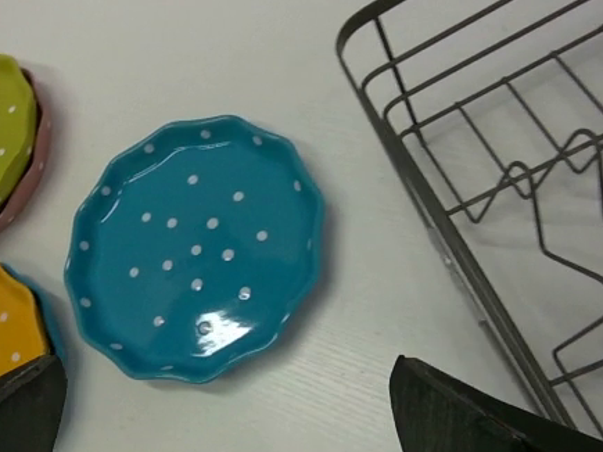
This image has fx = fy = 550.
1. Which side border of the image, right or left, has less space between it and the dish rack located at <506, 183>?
right
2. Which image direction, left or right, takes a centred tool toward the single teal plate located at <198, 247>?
left
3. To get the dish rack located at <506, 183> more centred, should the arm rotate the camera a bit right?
yes
